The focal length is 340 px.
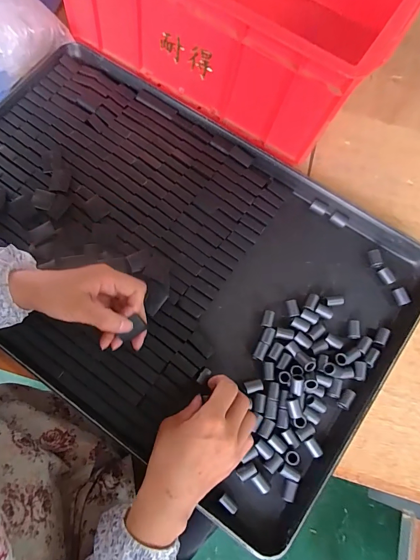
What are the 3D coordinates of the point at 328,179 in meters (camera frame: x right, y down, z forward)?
(0.156, -0.135, 0.523)

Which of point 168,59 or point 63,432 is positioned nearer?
point 63,432

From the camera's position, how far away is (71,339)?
0.369 m

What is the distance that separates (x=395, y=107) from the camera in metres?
0.581

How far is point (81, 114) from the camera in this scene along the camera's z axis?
1.570 ft

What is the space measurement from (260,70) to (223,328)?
298mm

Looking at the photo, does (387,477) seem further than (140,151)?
No

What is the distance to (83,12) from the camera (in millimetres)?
490

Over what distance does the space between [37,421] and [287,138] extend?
487 mm

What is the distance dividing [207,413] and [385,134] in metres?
0.483

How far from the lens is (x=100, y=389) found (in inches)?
14.23

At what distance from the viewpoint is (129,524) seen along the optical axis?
27.2 centimetres

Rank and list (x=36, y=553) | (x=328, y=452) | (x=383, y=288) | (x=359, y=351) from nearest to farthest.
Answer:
1. (x=36, y=553)
2. (x=328, y=452)
3. (x=359, y=351)
4. (x=383, y=288)

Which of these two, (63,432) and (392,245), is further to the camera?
(392,245)

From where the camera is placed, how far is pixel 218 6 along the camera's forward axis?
39.3 cm

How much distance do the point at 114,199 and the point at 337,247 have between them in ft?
0.964

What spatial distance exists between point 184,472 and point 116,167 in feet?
1.223

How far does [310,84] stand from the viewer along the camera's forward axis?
1.340 ft

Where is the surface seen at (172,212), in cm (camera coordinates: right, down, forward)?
(-5.2, -8.4, 44.5)

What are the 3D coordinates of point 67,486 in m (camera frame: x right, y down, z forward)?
(-0.178, 0.259, 0.383)

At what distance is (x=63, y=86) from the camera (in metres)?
0.494

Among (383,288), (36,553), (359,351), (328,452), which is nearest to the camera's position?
(36,553)

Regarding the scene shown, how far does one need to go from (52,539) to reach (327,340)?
0.373m
